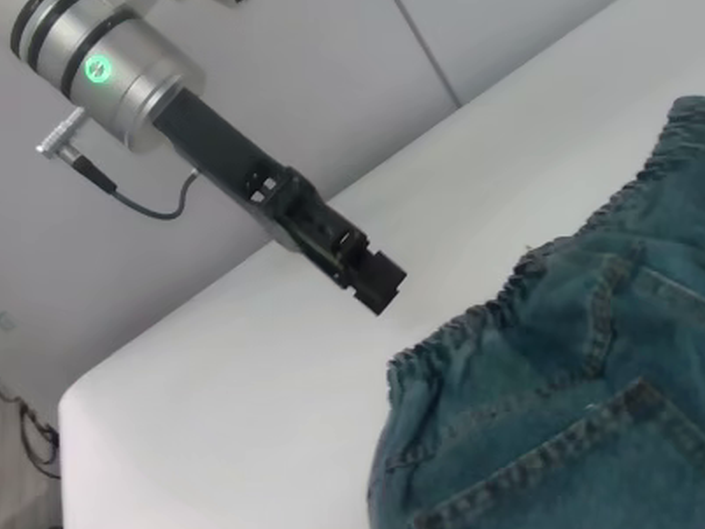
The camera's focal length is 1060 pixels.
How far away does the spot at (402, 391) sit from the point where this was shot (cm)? 51.5 centimetres
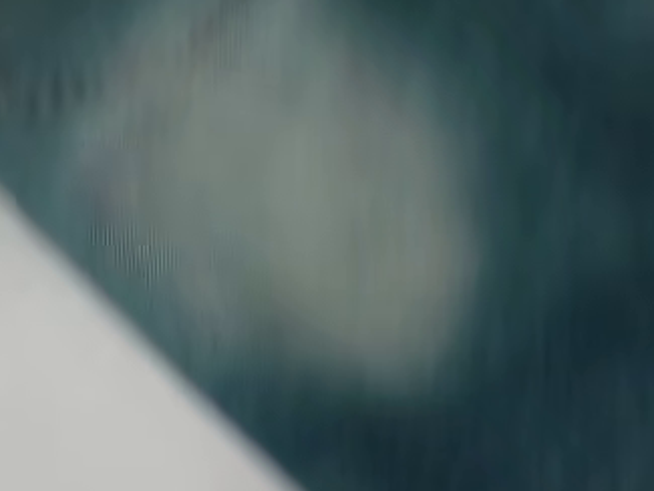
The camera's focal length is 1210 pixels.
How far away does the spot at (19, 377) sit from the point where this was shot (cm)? 33.8 centimetres
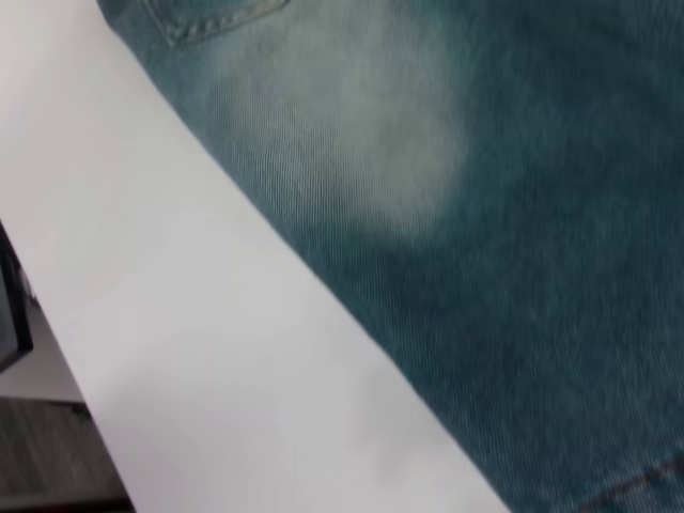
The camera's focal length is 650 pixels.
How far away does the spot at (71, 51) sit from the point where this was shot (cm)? 37.7 centimetres
